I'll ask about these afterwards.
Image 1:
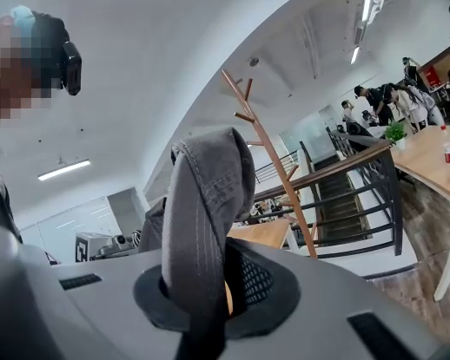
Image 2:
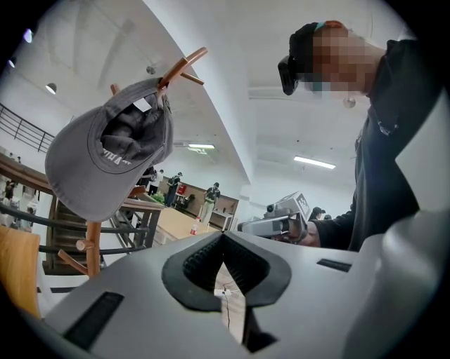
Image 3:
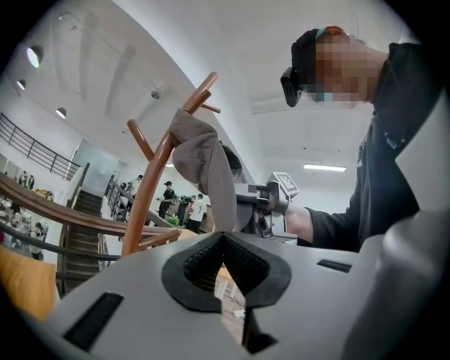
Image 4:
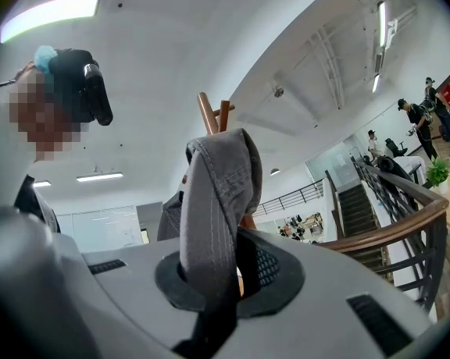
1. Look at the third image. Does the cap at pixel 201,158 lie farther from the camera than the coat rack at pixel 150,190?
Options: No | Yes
No
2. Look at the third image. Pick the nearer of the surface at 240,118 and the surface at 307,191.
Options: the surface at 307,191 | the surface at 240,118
the surface at 240,118
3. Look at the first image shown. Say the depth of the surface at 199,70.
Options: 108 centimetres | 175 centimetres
108 centimetres
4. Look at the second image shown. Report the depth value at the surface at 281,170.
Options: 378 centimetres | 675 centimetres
378 centimetres
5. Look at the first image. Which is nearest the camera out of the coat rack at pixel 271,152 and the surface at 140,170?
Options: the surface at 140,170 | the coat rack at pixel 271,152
the coat rack at pixel 271,152
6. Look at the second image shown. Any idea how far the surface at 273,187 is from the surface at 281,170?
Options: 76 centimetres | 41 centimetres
76 centimetres
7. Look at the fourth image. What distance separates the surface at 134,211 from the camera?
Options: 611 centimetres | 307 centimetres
307 centimetres
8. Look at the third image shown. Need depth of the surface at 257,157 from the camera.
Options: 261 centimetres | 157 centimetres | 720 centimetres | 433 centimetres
261 centimetres
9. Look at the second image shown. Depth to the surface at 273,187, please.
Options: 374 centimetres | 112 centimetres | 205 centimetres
374 centimetres
